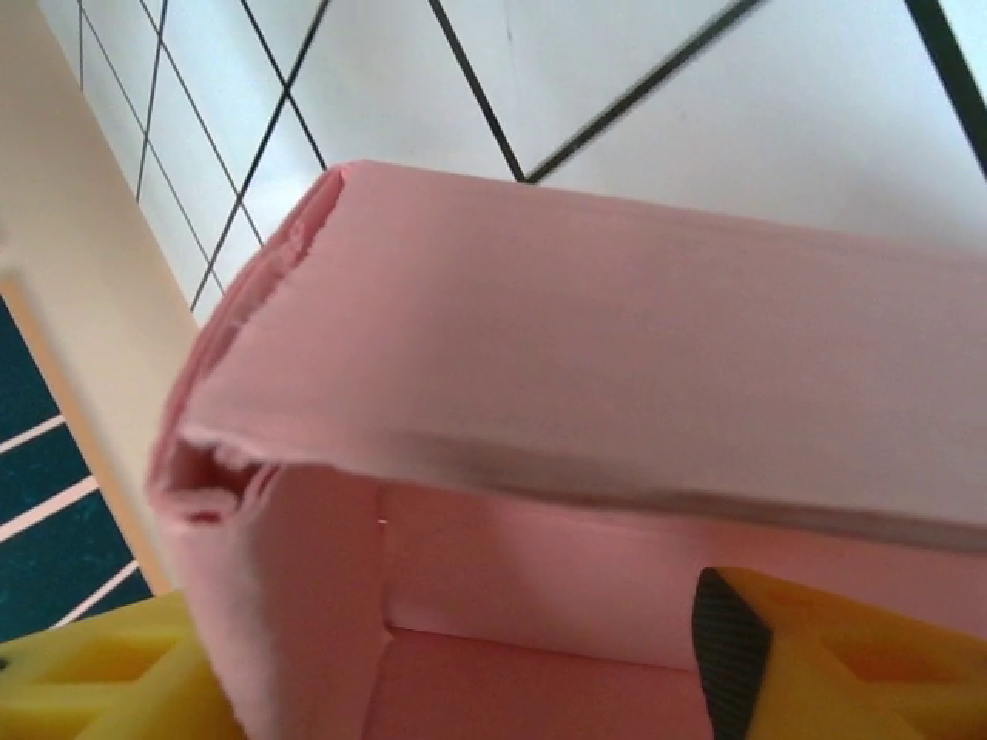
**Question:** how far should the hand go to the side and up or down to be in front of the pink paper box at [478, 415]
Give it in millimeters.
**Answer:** Left by 2 mm; up by 43 mm

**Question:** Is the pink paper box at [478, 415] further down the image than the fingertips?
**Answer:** No

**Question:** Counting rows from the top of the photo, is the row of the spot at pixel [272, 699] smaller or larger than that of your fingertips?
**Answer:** Larger

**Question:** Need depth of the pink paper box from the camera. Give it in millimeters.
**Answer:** 58 mm

